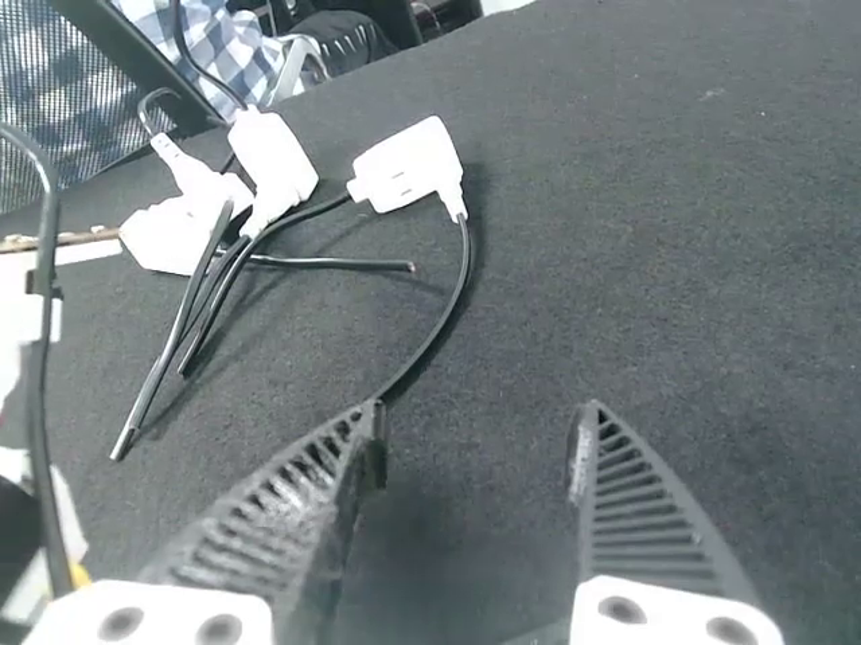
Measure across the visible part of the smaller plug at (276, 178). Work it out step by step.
True size: about 5.2 cm
Edges: (267, 112), (281, 215)
Apparent size = sqrt((281 - 267)^2 + (215 - 112)^2) = 104 px
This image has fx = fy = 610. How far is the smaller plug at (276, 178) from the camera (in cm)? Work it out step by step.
Distance from the camera = focal length * true size / apparent size = 610 * 5.2 / 104 = 30.5 cm
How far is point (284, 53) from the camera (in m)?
0.733
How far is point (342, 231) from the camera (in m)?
0.309
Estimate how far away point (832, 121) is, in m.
0.238
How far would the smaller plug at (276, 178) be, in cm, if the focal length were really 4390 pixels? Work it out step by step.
Distance from the camera = focal length * true size / apparent size = 4390 * 5.2 / 104 = 219.5 cm
